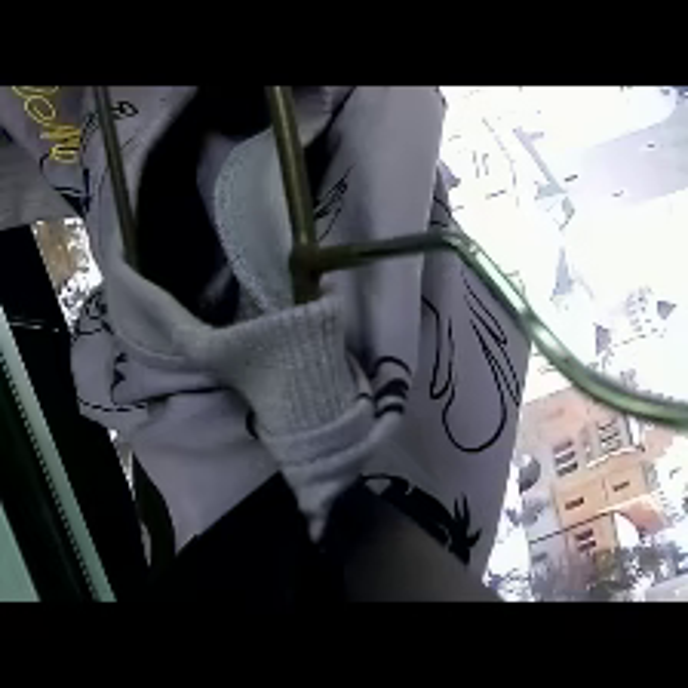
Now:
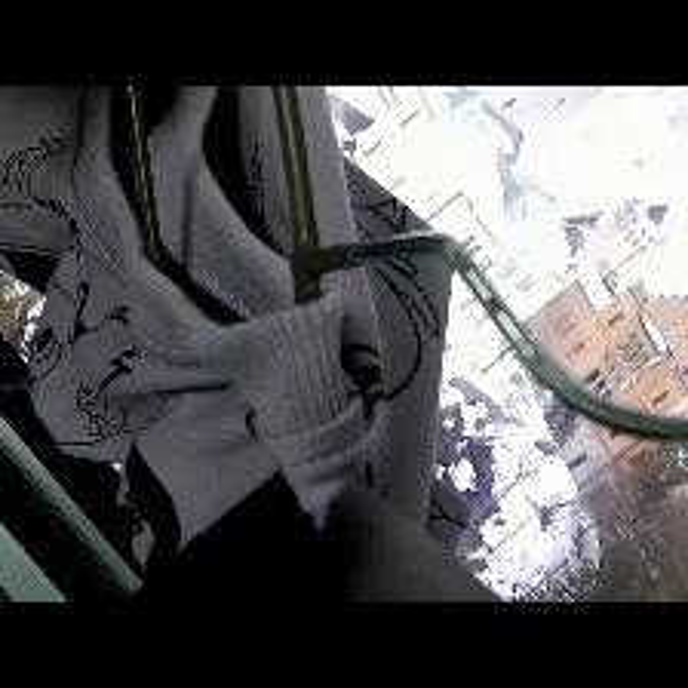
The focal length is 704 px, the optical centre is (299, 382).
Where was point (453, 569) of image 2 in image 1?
on the gripper
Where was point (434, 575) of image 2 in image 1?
on the gripper
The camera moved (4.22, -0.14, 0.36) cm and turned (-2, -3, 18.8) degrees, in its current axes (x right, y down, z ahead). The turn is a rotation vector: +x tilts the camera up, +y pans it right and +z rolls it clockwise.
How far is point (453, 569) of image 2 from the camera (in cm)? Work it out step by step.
Same point in image 1: it moves with the camera, so can't triangulate
Depth ~ 10.6 cm
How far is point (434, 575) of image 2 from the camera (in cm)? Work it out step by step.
Same point in image 1: it moves with the camera, so can't triangulate
Depth ~ 10.4 cm
